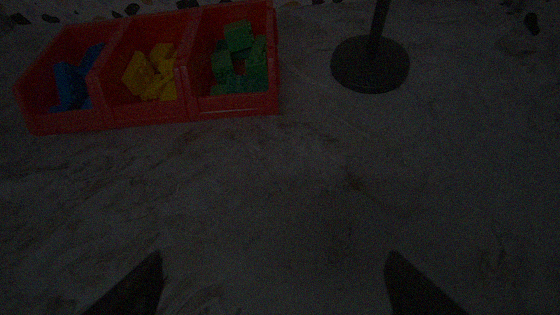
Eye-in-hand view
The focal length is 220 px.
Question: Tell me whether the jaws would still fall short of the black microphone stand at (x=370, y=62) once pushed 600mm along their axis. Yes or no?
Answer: No

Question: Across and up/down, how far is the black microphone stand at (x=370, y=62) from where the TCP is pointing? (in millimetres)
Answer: right by 146 and up by 30

